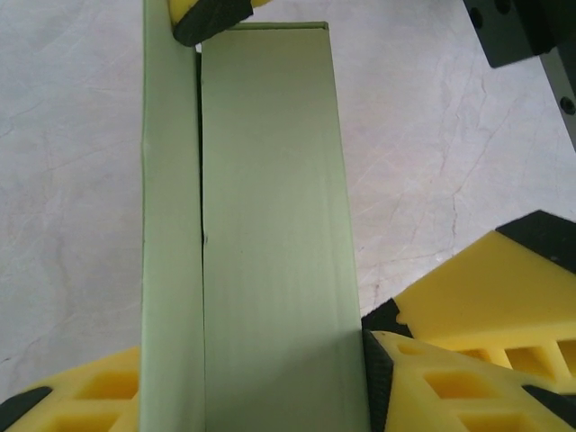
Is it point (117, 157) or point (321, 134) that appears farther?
point (117, 157)

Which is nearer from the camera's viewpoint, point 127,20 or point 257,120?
point 257,120

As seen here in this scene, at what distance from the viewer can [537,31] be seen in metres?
0.090

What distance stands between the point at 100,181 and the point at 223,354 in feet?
0.495

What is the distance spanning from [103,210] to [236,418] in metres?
0.149

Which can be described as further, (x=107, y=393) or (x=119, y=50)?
(x=119, y=50)

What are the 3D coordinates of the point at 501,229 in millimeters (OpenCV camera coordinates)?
(74, 4, 118)

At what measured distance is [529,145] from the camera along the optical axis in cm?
25.3

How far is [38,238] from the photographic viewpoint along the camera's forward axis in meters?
0.181

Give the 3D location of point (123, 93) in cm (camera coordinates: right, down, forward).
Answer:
(-9.5, -7.4, 20.9)

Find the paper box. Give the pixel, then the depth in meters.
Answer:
[271,225], 0.090 meters

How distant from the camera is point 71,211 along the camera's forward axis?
18.7 cm

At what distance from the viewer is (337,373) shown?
8.4cm

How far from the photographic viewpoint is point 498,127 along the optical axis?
252mm

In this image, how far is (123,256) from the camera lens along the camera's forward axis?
0.609 feet

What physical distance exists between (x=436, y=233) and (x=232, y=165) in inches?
6.72

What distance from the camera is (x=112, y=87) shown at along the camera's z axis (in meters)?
0.208
